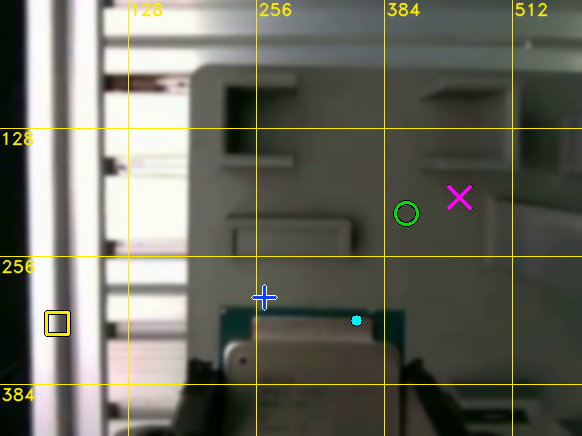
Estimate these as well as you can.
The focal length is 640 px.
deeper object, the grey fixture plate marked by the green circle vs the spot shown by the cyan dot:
The grey fixture plate marked by the green circle
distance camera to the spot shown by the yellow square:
31 cm
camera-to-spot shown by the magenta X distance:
30 cm
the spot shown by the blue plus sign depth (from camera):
30 cm
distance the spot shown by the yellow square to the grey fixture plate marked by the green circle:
17 cm
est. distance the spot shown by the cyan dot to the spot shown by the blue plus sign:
14 cm
